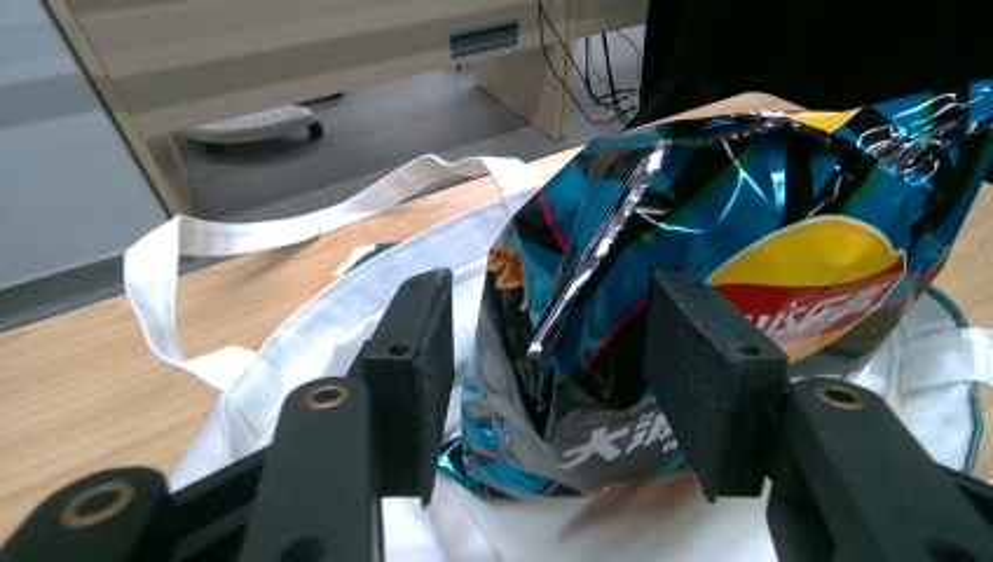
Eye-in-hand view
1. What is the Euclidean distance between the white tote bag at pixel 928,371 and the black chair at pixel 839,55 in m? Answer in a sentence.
The estimated distance from the black chair at pixel 839,55 to the white tote bag at pixel 928,371 is 1.351 meters.
